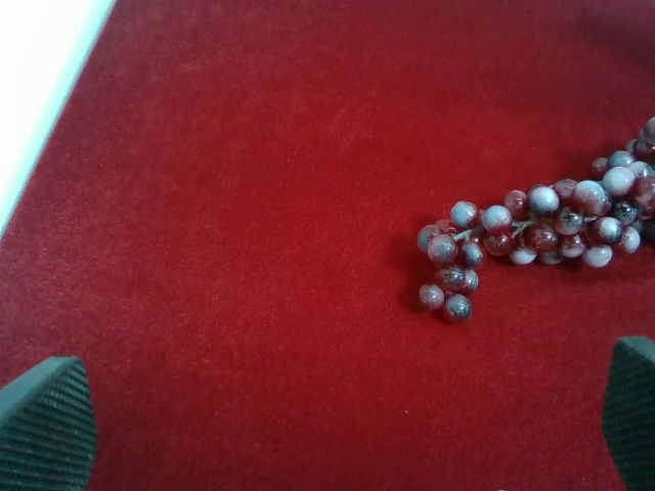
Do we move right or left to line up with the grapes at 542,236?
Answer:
right
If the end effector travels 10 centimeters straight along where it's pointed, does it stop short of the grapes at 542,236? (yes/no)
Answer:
yes
